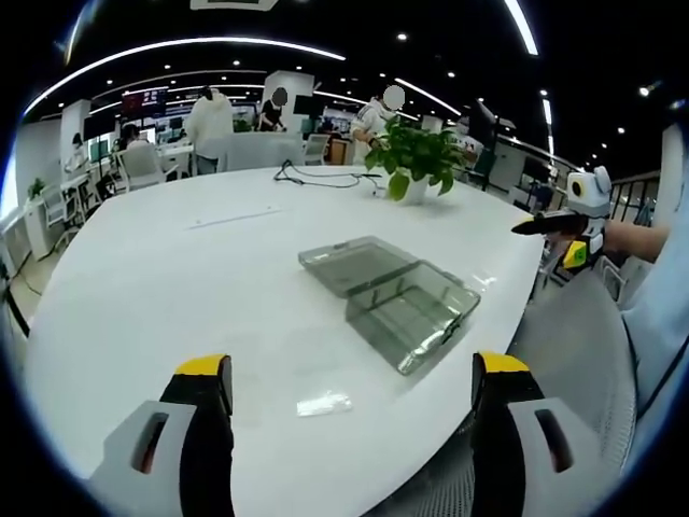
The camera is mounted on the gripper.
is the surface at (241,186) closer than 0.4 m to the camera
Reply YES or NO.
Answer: NO
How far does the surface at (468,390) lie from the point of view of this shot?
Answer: about 20.5 cm
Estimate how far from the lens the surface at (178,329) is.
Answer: about 21.4 cm
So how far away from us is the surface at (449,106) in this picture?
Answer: about 420.4 cm
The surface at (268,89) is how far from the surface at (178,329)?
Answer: about 601.7 cm
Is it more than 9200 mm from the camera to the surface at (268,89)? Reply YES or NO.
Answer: NO
